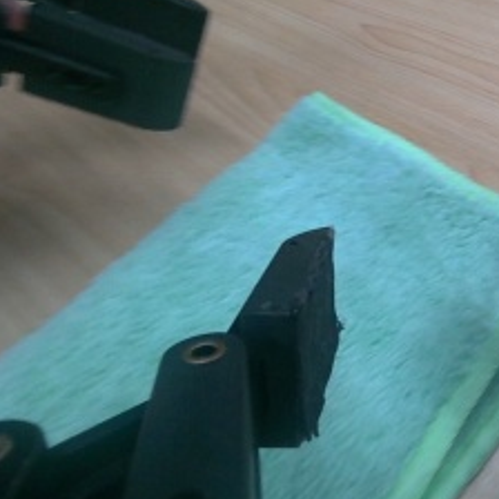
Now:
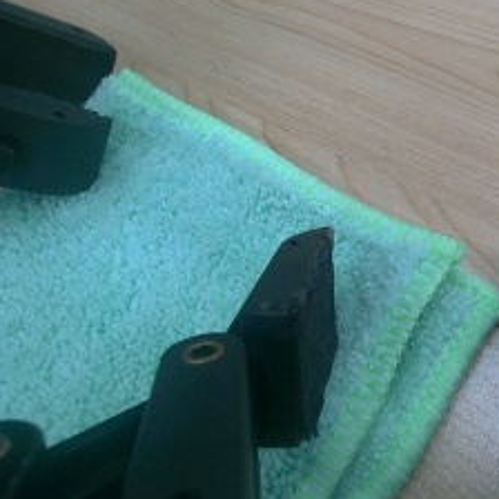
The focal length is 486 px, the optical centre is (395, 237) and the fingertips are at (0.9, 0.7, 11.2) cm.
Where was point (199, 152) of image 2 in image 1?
[373, 152]
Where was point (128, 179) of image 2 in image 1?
[315, 172]
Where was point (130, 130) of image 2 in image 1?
[317, 135]
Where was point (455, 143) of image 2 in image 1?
out of view
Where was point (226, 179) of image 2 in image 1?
[396, 172]
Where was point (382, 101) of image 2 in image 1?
out of view
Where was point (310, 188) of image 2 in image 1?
[459, 181]
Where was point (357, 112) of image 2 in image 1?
[482, 135]
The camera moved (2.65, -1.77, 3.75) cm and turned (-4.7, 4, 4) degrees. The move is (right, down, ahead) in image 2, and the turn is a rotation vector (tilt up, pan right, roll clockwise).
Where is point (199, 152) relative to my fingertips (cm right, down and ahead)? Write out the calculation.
Match in image 1: (373, 152)
Lens distortion: small
Corrected for the turn = (373, 152) rotated by (4.7, -4, -4) degrees = (331, 113)
Shift in x = 331 - 199 = 132 px
Pixels from centre = 331 - 395 = -64 px
Depth = (focal length · move right - pixels from centre · move ahead) / shift = (486 · 2.65 - (-64) · 3.75) / 132 = (1287.9 - (-240)) / 132 = 1527.9 / 132 = 11.6 cm
Right of the camera = (x - centre x) · depth / focal length = (199 - 395) · 11.6 / 486 = -4.7 cm
Down from the camera = (y - centre y) · depth / focal length = (152 - 237) · 11.6 / 486 = -2.0 cm
Offset = (right, down, depth) - fingertips = (-4.7, -2.0, 11.6) - (0.9, 0.7, 11.2) = (-5.6, -2.7, 0.4) cm
Is that point where the fingertips would close? no
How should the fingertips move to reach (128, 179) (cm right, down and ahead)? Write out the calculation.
Match in image 1: (315, 172)
Lens distortion: small
Corrected for the turn = (315, 172) rotated by (4.7, -4, -4) degrees = (272, 137)
Shift in x = 272 - 128 = 144 px
Pixels from centre = 272 - 395 = -123 px
Depth = (focal length · move right - pixels from centre · move ahead) / shift = (486 · 2.65 - (-123) · 3.75) / 144 = (1287.9 - (-461.25)) / 144 = 1749.15 / 144 = 12.1 cm
Right of the camera = (x - centre x) · depth / focal length = (128 - 395) · 12.1 / 486 = -6.6 cm
Down from the camera = (y - centre y) · depth / focal length = (179 - 237) · 12.1 / 486 = -1.4 cm
Offset = (right, down, depth) - fingertips = (-6.6, -1.4, 12.1) - (0.9, 0.7, 11.2) = (-7.5, -2.1, 0.9) cm
Is that point where the fingertips would close? no
